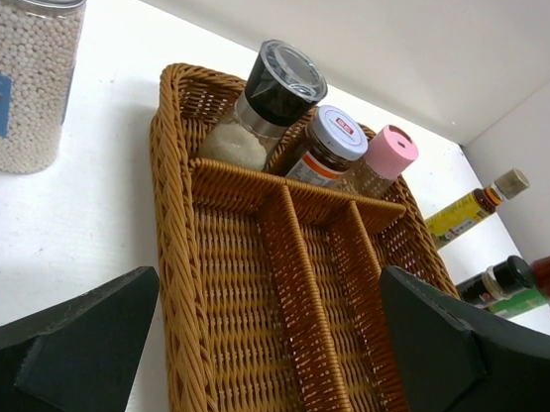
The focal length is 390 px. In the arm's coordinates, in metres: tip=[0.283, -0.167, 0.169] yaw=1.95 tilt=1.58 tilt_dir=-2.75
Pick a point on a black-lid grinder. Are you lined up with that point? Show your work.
Black-lid grinder: pixel (267, 103)
Where the gripper would land if lowered vertically: (143, 389)
Offset right in the picture ≈ 0.015 m
Offset up in the picture ≈ 0.183 m
Picture right, in the arm's axes = (cos(yaw), sin(yaw)) = (cos(1.95), sin(1.95)) = (-0.370, 0.929)
Picture up, in the arm's axes = (-sin(yaw), cos(yaw)) = (-0.929, -0.370)
Move = offset right × picture right + offset up × picture up = 0.015 × (-0.370, 0.929) + 0.183 × (-0.929, -0.370) = (-0.176, -0.054) m
Goal = tip + move = (0.283, -0.167) + (-0.176, -0.054) = (0.107, -0.221) m
Length of the move = √((-0.176)² + (-0.054)²) = 0.184 m
Lined up (within 0.02 m)? 0.184 ≥ 0.02, so no
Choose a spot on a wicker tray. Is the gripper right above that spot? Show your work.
Wicker tray: pixel (172, 217)
Where the gripper would land if lowered vertically: (143, 389)
Offset right in the picture ≈ -0.021 m (measured in the arm's xy plane; from this camera angle, the point appears right of the landing spot)
Offset up in the picture ≈ 0.093 m
Picture right, in the arm's axes = (cos(yaw), sin(yaw)) = (cos(1.95), sin(1.95)) = (-0.370, 0.929)
Picture up, in the arm's axes = (-sin(yaw), cos(yaw)) = (-0.929, -0.370)
Move = offset right × picture right + offset up × picture up = -0.021 × (-0.370, 0.929) + 0.093 × (-0.929, -0.370) = (-0.079, -0.054) m
Goal = tip + move = (0.283, -0.167) + (-0.079, -0.054) = (0.204, -0.221) m
Length of the move = √((-0.079)² + (-0.054)²) = 0.096 m
Lined up (within 0.02 m)? 0.096 ≥ 0.02, so no
